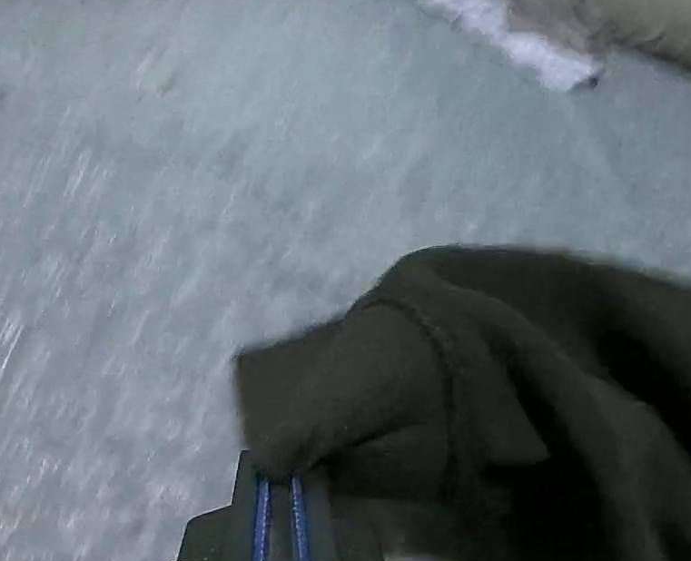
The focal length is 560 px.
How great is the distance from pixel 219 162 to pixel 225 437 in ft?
0.670

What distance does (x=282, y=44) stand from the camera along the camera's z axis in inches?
20.13

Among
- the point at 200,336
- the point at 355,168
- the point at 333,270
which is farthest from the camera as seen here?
the point at 355,168

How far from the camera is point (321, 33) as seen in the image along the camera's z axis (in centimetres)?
54.0

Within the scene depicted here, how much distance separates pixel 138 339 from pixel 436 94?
365 mm

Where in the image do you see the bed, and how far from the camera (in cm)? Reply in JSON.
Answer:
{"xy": [3, 290], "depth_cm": 26.6}

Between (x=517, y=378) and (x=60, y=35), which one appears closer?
(x=517, y=378)

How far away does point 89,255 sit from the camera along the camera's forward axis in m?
0.297

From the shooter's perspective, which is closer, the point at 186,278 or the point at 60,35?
the point at 186,278

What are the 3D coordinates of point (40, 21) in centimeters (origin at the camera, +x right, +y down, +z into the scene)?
(-31.1, -28.3, 48.3)

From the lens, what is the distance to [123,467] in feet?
0.735

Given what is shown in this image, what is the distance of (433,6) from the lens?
656mm

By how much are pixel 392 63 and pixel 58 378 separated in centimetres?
42.7

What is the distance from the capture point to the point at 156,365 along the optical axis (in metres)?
0.262

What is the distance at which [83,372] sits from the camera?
0.249 m

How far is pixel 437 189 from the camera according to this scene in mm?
406

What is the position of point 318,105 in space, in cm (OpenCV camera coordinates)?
(-2.0, -14.4, 44.7)

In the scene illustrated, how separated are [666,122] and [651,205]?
0.240 m
